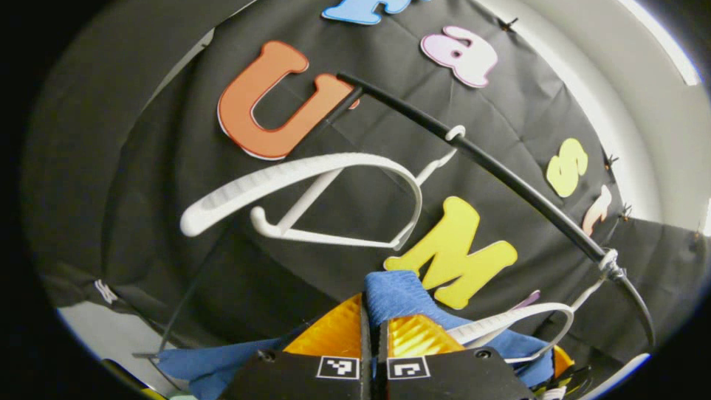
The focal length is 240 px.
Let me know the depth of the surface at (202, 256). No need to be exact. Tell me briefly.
Roughly 544 mm.
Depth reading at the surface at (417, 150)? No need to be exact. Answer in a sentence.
I'd say 502 mm.
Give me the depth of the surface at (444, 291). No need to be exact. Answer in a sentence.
I'd say 547 mm.
